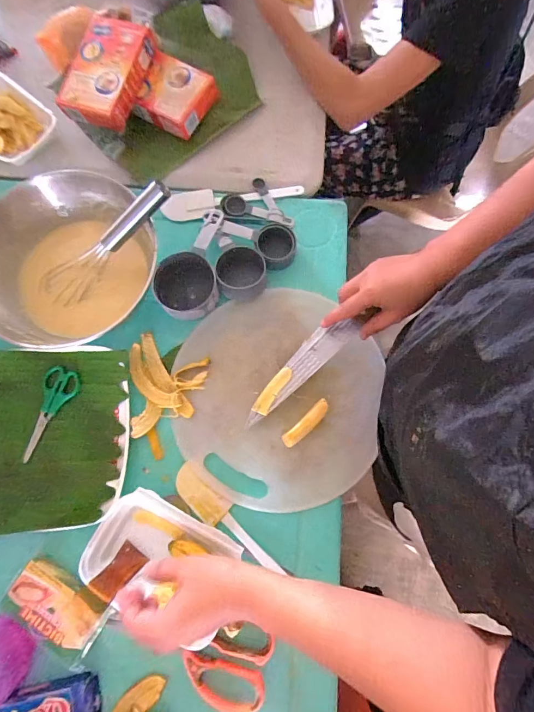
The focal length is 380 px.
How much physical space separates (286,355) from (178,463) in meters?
0.209

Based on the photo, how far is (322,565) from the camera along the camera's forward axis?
0.481m

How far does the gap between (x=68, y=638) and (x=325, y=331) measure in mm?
471

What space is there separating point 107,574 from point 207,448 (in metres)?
0.187

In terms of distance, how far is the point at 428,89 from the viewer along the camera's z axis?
781mm

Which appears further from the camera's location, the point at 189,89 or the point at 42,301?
the point at 189,89

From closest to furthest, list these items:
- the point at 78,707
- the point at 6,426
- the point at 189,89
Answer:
the point at 78,707, the point at 6,426, the point at 189,89

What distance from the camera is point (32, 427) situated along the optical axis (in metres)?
0.534

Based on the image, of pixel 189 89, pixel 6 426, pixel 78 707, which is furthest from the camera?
pixel 189 89

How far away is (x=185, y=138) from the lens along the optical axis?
0.621m

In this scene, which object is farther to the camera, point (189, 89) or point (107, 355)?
point (189, 89)

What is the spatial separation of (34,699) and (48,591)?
0.109 m

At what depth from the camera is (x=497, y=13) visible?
0.628 m

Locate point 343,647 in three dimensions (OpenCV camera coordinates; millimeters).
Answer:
(64, 242, 313)

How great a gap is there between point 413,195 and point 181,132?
62.0 centimetres

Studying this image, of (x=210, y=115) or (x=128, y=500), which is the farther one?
(x=210, y=115)

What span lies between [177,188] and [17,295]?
0.946 feet

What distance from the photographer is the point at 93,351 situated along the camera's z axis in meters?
0.532

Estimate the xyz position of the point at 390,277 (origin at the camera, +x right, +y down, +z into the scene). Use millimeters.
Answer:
(140, -89, 422)

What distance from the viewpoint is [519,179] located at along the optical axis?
36.1 centimetres

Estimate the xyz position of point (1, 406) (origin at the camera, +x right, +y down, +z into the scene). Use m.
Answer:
(-0.370, 0.070, 0.535)

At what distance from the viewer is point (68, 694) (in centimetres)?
44.0

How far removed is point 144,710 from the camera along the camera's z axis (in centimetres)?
44.3
